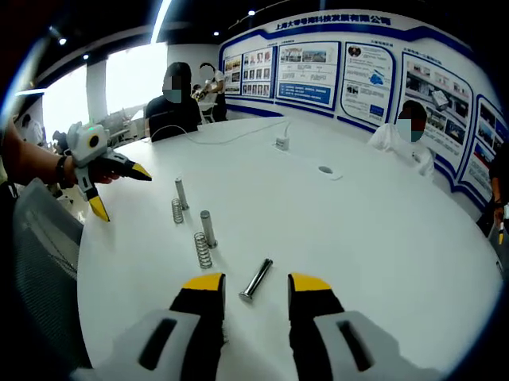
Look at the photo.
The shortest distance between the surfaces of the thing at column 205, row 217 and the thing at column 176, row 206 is 67 millimeters.
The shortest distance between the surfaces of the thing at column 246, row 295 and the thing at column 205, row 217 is 68 millimeters.
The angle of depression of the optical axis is 34°.
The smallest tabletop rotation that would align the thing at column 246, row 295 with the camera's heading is 32°.
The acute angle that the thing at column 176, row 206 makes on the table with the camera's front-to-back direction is 24°.
